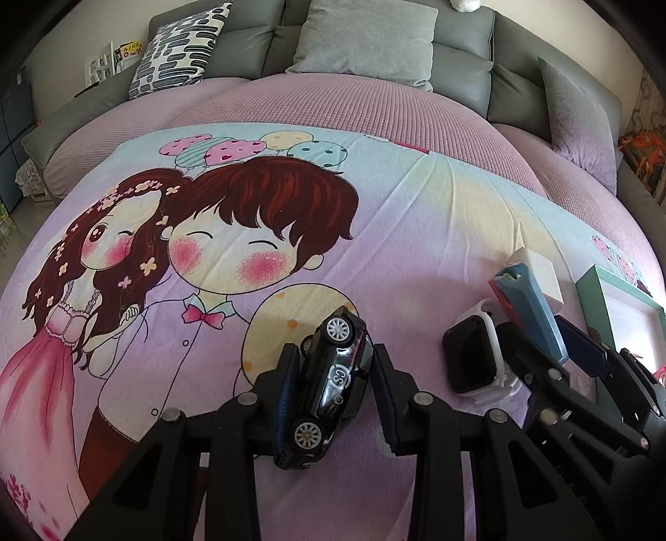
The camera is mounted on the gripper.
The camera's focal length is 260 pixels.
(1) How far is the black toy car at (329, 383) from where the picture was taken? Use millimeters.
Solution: 93 mm.
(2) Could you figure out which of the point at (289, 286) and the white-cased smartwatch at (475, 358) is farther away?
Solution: The point at (289, 286).
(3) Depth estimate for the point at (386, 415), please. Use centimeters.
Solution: 8 cm.
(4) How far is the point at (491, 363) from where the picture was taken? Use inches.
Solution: 4 in.
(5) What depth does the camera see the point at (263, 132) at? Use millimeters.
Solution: 253 mm.
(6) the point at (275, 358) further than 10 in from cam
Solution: No.
